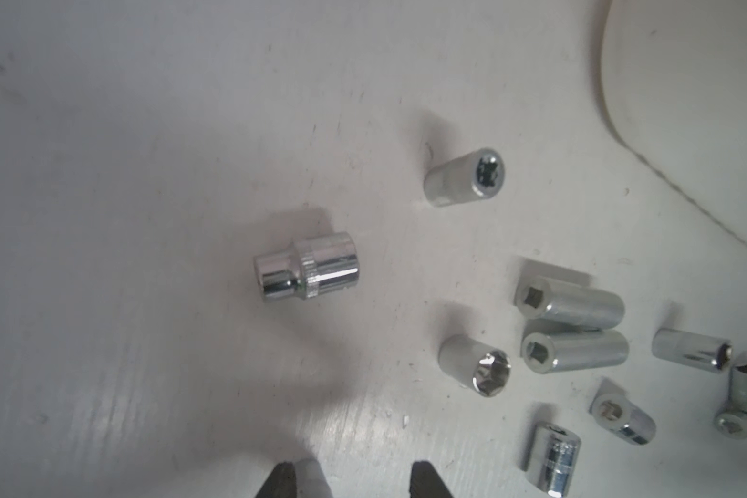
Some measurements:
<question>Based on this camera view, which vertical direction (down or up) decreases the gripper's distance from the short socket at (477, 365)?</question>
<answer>Up.</answer>
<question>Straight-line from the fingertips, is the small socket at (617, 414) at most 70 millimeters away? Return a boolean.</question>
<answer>False</answer>
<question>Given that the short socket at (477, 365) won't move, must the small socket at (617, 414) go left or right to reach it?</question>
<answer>Left.</answer>
